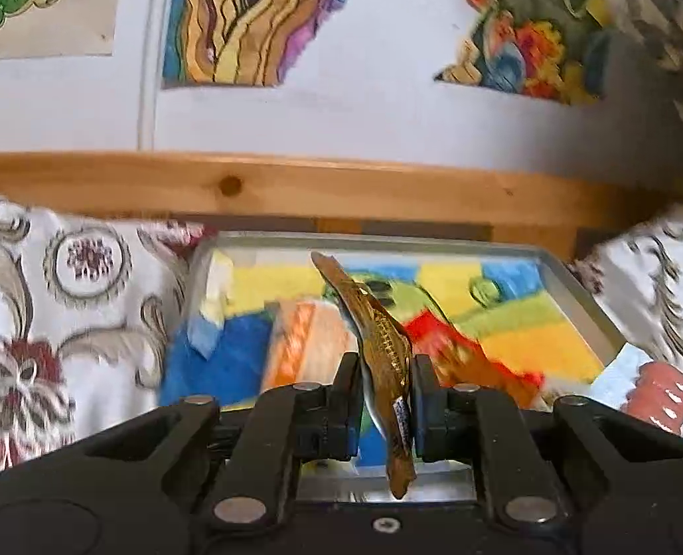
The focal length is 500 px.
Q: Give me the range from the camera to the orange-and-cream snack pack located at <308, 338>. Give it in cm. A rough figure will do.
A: Roughly 31 cm
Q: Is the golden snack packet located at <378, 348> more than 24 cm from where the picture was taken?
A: Nope
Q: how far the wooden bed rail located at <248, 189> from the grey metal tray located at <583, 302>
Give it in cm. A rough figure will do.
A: Roughly 33 cm
